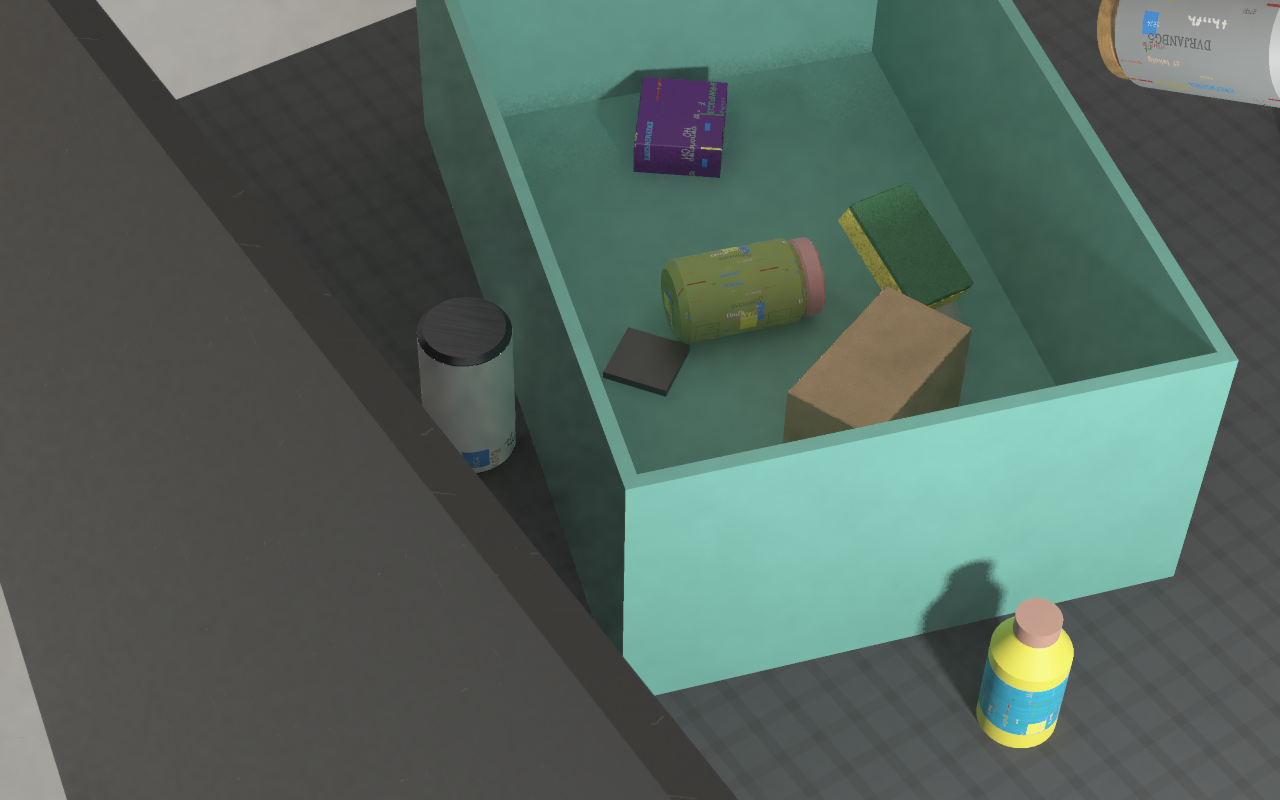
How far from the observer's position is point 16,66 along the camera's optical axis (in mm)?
1245

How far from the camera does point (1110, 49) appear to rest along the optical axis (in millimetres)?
1568

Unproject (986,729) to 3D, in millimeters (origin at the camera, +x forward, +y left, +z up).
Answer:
(1530, -228, -217)

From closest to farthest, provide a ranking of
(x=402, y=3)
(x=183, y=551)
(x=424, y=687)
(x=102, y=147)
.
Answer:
(x=424, y=687) → (x=102, y=147) → (x=183, y=551) → (x=402, y=3)

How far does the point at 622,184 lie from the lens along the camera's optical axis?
1880 millimetres

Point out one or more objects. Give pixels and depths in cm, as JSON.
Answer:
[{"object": "can", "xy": [469, 378], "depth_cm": 159.6}, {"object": "bottle", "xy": [1025, 676], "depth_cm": 147.0}]

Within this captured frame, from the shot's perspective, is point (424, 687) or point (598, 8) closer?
point (424, 687)

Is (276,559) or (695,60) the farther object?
(695,60)

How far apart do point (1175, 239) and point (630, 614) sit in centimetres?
63.1

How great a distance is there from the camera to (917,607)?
5.122 ft

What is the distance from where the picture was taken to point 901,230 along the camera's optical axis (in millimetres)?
1719

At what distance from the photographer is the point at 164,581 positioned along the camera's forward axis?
1.493 meters

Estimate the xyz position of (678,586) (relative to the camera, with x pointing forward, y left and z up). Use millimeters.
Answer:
(1467, -24, -118)

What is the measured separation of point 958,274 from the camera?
1.722 m

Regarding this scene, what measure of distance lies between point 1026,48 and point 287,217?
0.597m

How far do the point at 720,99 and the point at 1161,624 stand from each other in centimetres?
58.4

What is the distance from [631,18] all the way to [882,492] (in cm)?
59.6

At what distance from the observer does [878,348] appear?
163.7cm
